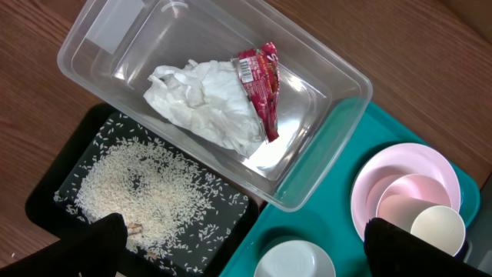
**Question:** my fingertips and the white napkin at column 195, row 95: how far apart?
**Answer:** 0.271 metres.

**Question:** to point at the white bowl at column 296, row 258 how must the gripper move in left right and up down
**Answer:** Right 0.078 metres, down 0.273 metres.

**Question:** How far should I advance the hand so its fingertips are level with the black tray at column 47, row 212?
**Answer:** 0.202 metres.

